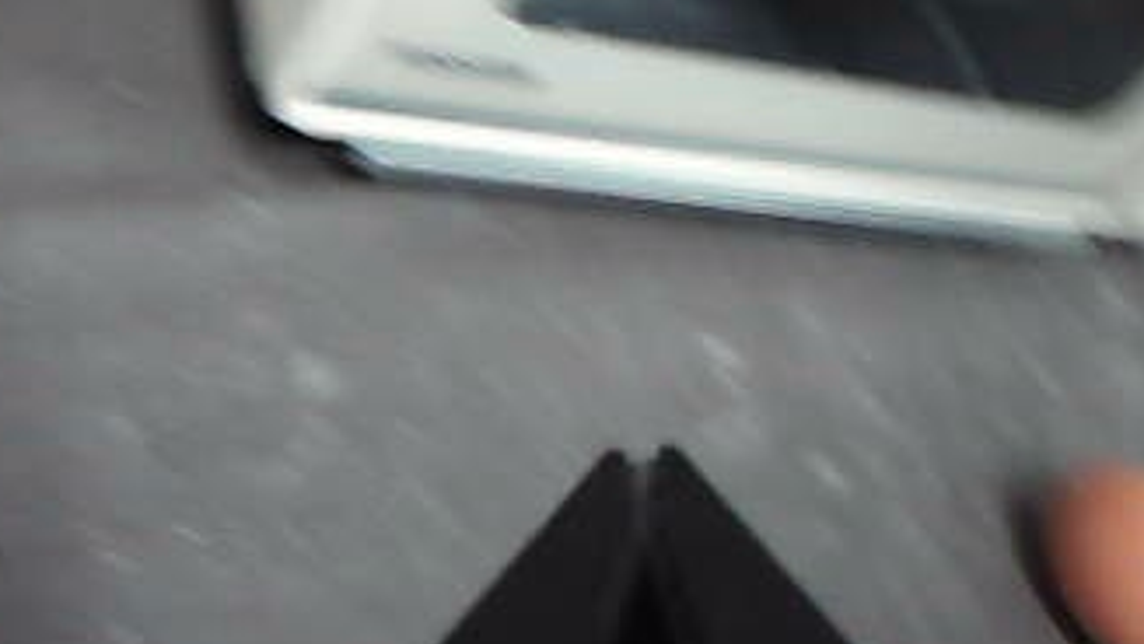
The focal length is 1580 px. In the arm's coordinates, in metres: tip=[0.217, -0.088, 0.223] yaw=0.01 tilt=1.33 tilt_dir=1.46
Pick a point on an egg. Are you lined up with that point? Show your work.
Egg: at (1142, 575)
Where the gripper would land if lowered straight down: below the picture
Offset right in the picture ~ 0.227 m
Offset up in the picture ~ 0.190 m
Picture right, in the arm's axes = (cos(yaw), sin(yaw)) = (cos(0.01), sin(0.01)) = (1.000, 0.010)
Picture up, in the arm's axes = (-sin(yaw), cos(yaw)) = (-0.010, 1.000)
Move = offset right * picture right + offset up * picture up = 0.227 * (1.000, 0.010) + 0.190 * (-0.010, 1.000) = (0.225, 0.192) m
Target = tip + move = (0.217, -0.088) + (0.225, 0.192) = (0.442, 0.104) m
Distance to move = sqrt(0.225**2 + 0.192**2) = 0.296 m
Lined up (within 0.02 m)? 0.296 >= 0.02, so no
